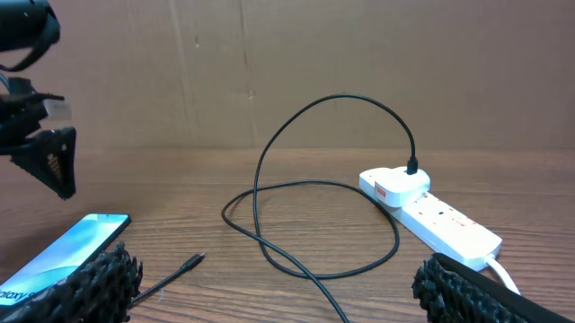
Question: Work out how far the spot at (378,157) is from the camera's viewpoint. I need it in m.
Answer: approx. 0.565 m

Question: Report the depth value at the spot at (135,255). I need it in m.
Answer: approx. 0.368 m

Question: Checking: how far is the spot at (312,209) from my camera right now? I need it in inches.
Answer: approx. 16.9 in

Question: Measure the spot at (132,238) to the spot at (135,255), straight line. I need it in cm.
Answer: approx. 3.8 cm

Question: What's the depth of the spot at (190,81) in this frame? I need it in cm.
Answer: approx. 61.2 cm

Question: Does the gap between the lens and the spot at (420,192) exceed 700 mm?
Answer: no

